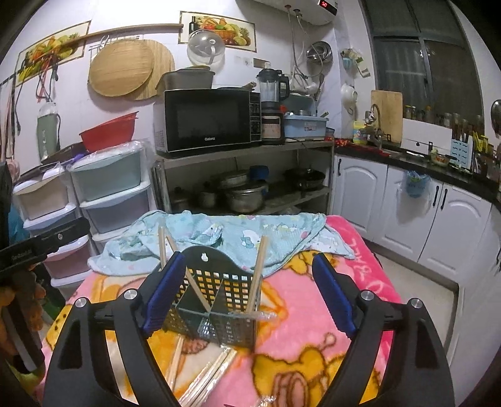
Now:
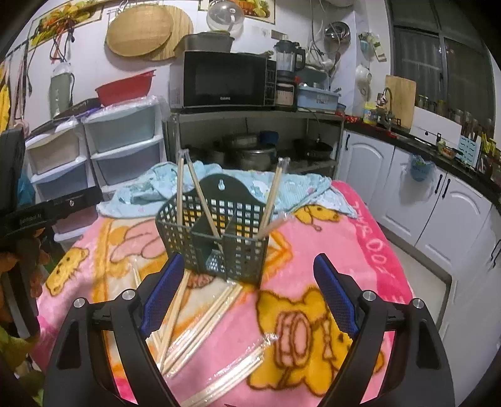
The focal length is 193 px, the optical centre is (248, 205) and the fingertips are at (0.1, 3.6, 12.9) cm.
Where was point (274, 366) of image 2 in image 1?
out of view
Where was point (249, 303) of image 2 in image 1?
[244, 368]
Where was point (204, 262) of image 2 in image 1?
[196, 330]
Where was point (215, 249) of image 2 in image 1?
[205, 320]
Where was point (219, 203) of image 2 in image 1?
[205, 274]
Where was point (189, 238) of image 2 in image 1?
[177, 312]
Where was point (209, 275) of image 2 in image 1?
[203, 341]
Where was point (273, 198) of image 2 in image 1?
[262, 257]
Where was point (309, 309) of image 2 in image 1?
[305, 368]
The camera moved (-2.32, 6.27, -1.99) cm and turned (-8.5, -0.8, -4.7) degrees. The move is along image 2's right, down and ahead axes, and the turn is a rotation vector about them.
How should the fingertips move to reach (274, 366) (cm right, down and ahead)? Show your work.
Match in image 1: out of view, so can't triangulate
Depth by eye ≈ 18.7 cm
Right of the camera ≈ 3.4 cm
Down from the camera ≈ 21.4 cm
Offset = (right, down, depth) − fingertips = (3.4, 21.4, 18.7) − (0.1, 3.6, 12.9) = (3.3, 17.8, 5.8) cm
Would the fingertips close on that exact spot? no
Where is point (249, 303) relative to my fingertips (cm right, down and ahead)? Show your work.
Match in image 1: (244, 368)
Lens distortion: too large to triangulate
Depth by eye ≈ 27.7 cm
Right of the camera ≈ 0.1 cm
Down from the camera ≈ 15.5 cm
Offset = (right, down, depth) − fingertips = (0.1, 15.5, 27.7) − (0.1, 3.6, 12.9) = (0.0, 11.9, 14.8) cm
Would the fingertips close on that exact spot? no
